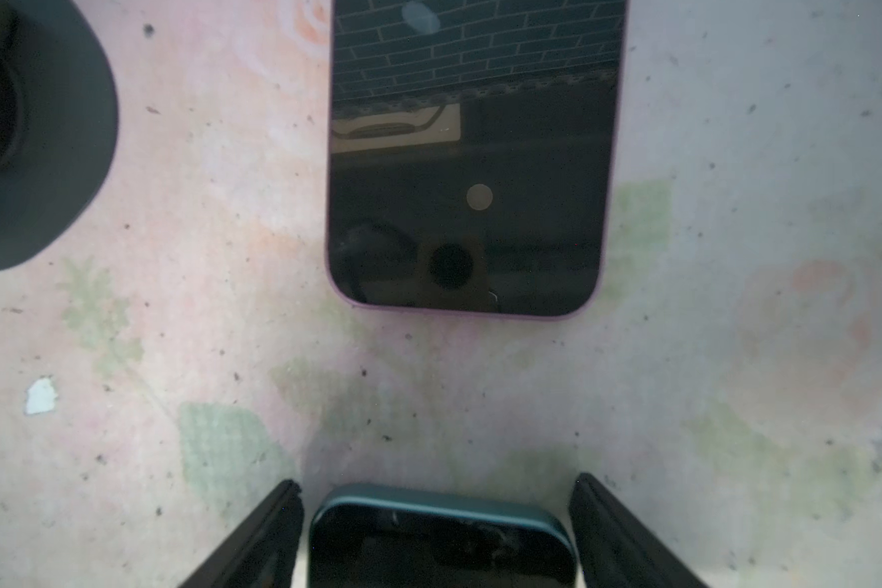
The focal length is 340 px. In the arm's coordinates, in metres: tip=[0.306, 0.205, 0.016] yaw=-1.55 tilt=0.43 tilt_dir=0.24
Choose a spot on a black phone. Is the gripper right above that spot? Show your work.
Black phone: at (477, 75)
Spot straight below the gripper: (426, 494)
Gap right in the image ≈ 0.013 m
Gap up in the image ≈ 0.103 m
Image right, in the arm's axes = (cos(yaw), sin(yaw)) = (cos(-1.55), sin(-1.55)) = (0.021, -1.000)
Image up, in the arm's axes = (-sin(yaw), cos(yaw)) = (1.000, 0.021)
Move = gap right · image right + gap up · image up = 0.013 · (0.021, -1.000) + 0.103 · (1.000, 0.021) = (0.103, -0.011) m
New position = tip + move = (0.306, 0.205) + (0.103, -0.011) = (0.409, 0.194) m
Length of the move = √(0.103² + (-0.011)²) = 0.104 m
Lined up (within 0.02 m)? 0.104 ≥ 0.02, so no
